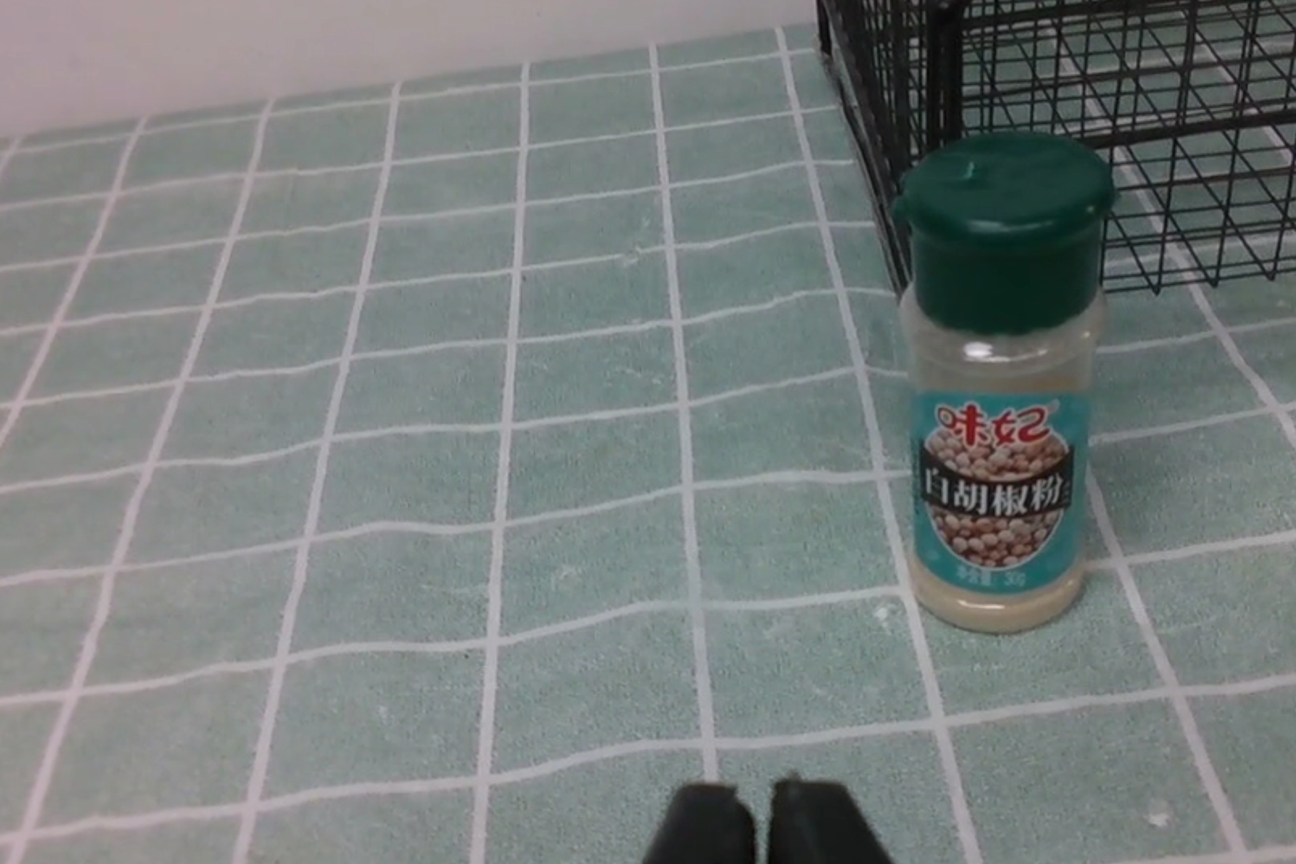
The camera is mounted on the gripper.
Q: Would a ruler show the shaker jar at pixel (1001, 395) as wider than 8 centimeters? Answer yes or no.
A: No
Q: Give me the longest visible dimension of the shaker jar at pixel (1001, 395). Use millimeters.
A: It's about 102 millimeters long.
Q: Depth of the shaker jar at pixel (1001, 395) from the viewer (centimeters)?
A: Roughly 26.7 centimeters from the viewpoint.
